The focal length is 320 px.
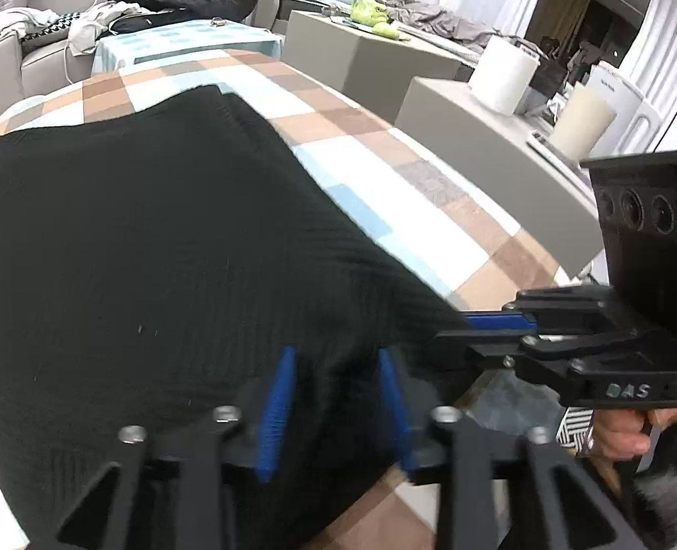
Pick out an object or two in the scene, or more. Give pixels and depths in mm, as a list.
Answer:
- checked tablecloth (396, 205): 291 mm
- black knitted garment (149, 256): 159 mm

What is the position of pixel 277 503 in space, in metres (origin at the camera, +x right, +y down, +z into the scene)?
(-0.025, 0.095, 0.106)

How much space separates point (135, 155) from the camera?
0.204m

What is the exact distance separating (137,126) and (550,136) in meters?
0.617

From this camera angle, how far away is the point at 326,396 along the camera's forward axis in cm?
13.7

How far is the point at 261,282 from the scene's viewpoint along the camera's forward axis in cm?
16.3

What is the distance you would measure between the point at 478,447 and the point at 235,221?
169 mm

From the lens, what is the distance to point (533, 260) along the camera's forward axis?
0.305 m

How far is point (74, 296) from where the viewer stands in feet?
0.437

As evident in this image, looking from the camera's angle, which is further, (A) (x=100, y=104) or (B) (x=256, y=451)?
(A) (x=100, y=104)

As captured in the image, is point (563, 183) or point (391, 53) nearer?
point (563, 183)

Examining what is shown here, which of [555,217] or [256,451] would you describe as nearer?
[256,451]

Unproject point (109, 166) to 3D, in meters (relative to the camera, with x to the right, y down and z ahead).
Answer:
(-0.180, -0.085, 0.192)

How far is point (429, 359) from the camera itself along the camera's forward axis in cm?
15.3

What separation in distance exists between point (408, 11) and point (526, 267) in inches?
101.43

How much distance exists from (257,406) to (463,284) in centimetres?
21.4

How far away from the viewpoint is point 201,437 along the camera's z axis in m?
0.066

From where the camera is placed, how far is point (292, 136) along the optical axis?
0.322 metres
